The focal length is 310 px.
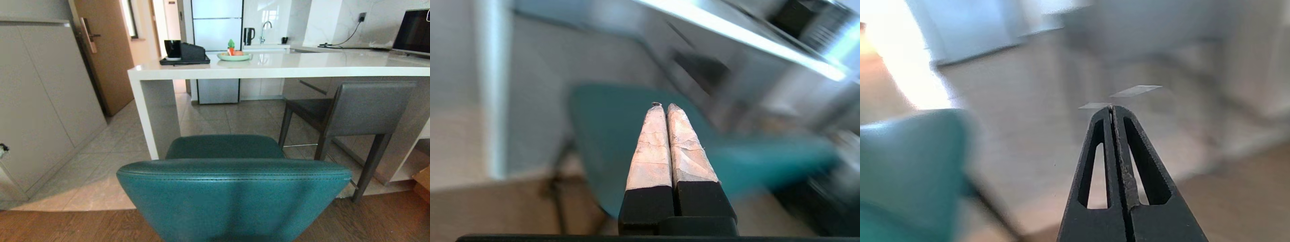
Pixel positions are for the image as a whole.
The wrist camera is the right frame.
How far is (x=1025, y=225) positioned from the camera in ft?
3.628

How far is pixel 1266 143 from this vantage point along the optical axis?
113.6cm

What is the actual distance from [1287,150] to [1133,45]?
81.3 cm

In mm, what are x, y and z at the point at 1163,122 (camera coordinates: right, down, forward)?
(396, 8, 1338)

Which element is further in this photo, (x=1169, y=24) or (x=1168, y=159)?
(x=1168, y=159)

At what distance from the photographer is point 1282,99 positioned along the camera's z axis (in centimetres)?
118.3

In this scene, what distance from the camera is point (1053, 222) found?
108.8 centimetres

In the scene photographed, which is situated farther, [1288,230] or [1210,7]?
[1288,230]

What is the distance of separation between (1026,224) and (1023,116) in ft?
2.381

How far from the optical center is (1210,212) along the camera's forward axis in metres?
0.970

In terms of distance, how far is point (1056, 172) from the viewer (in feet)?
4.181

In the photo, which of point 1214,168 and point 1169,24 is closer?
point 1169,24

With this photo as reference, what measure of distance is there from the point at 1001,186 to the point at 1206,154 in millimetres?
839

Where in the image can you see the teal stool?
(862, 219)

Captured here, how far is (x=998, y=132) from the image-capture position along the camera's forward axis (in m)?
1.567

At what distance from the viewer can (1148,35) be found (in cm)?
67.9

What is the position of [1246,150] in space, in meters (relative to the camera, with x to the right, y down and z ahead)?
(0.654, 0.112, 1.129)

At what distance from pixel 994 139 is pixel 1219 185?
3.404 feet
